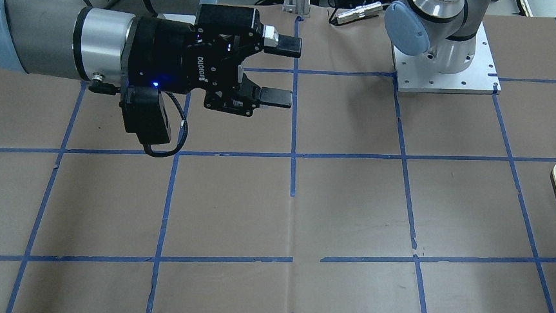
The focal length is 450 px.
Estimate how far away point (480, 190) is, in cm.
95.0
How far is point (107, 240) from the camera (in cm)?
85.8
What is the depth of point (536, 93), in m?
1.092
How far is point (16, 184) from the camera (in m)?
0.903
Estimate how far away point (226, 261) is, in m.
0.841
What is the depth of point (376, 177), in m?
0.950
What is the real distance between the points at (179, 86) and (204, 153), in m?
0.497
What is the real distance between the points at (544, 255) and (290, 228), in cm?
49.9
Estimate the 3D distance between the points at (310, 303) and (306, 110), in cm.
44.5
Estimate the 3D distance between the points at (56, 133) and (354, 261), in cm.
69.4
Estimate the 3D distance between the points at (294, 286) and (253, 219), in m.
0.162
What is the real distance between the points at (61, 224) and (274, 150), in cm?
44.0
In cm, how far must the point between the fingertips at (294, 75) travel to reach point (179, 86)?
12.6
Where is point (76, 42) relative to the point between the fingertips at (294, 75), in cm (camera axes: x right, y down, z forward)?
-21.0, -1.5, -6.5
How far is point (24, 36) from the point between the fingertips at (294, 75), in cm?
26.8
